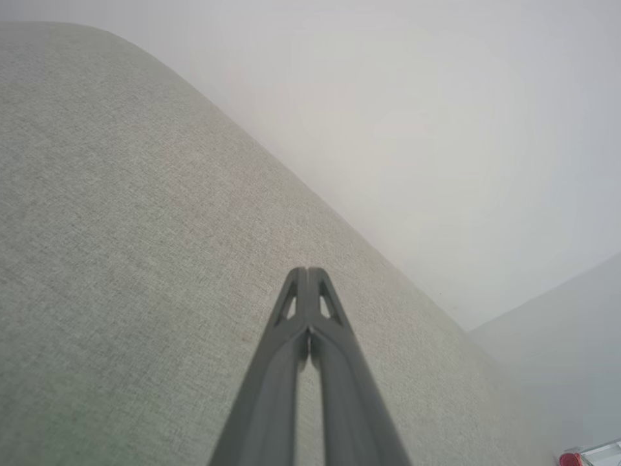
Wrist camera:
Of the two, the spot at (438, 59) and the spot at (487, 392), which is closest to the camera? Answer: The spot at (487, 392) is the nearer one.
how much farther is the spot at (62, 98) compared to the spot at (21, 248) Answer: I'd say 0.082 m.
How far away does the spot at (83, 249) sit from the point where this was shot? Answer: Roughly 0.180 m.
Depth reading at the spot at (190, 226)? Answer: Roughly 0.243 m from the viewpoint.
How far is the spot at (395, 402) from where the picture was taken? Answer: That's 0.270 m.
Say how far the spot at (395, 402) is from the spot at (83, 249). Answer: ~0.259 m
